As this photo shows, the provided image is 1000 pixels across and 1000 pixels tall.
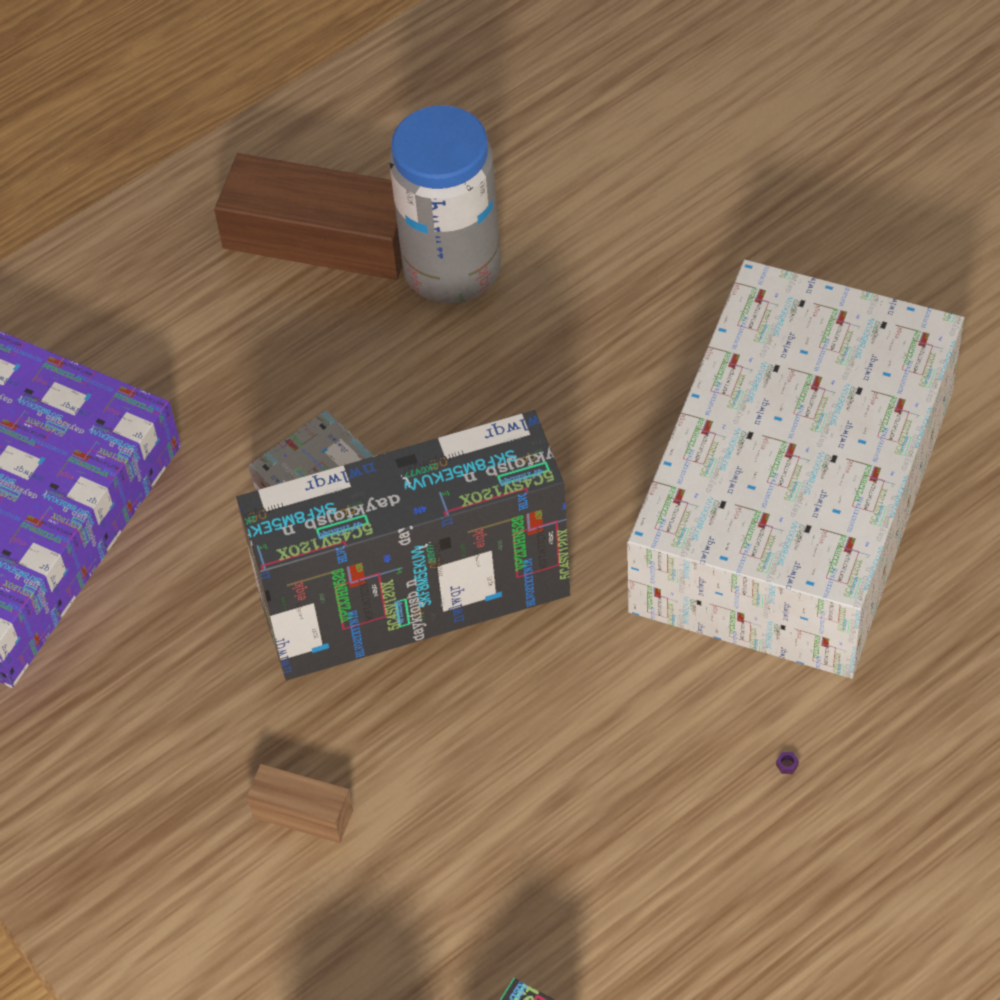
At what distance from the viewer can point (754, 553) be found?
175.4 centimetres

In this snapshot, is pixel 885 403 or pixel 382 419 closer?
pixel 885 403

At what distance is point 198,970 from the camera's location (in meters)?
1.712

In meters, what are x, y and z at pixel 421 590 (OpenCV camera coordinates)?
(-0.052, 0.060, 1.784)

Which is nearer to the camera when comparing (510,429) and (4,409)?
(510,429)

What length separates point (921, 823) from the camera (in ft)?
5.719

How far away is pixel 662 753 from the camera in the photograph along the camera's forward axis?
1.780 metres

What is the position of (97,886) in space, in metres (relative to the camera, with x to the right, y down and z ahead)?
(-0.261, 0.250, 1.748)

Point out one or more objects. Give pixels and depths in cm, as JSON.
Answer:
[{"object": "jar", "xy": [445, 204], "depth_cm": 189.0}, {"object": "box", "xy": [409, 544], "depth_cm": 173.4}]

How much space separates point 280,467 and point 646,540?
282 millimetres

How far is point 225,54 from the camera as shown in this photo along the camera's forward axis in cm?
309.3

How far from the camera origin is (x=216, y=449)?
76.03 inches

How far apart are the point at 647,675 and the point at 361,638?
19.3 cm

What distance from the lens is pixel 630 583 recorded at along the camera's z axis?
1.807 metres

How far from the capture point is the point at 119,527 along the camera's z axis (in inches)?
74.40

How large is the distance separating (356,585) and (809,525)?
298mm

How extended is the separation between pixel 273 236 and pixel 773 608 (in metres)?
0.496
